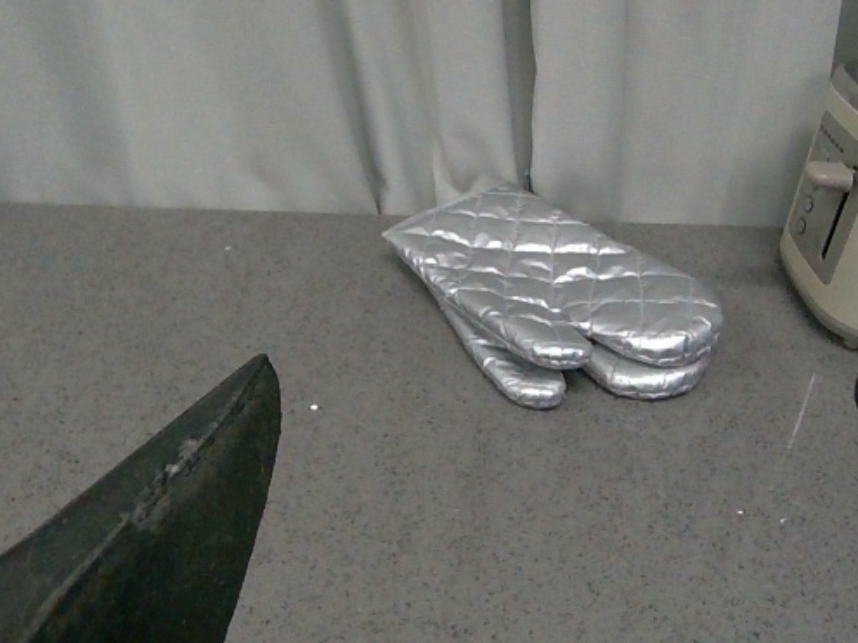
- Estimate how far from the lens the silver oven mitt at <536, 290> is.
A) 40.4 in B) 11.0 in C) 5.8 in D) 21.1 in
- D
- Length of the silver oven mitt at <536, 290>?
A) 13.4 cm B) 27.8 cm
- B
